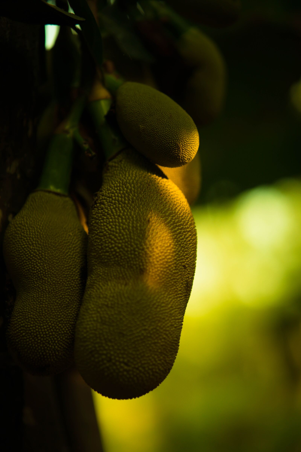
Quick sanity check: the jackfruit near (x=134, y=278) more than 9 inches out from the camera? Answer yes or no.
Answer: Yes.
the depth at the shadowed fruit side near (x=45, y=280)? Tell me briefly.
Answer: Estimated at 22.2 inches.
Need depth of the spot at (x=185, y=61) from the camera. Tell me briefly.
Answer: 32.2 inches.
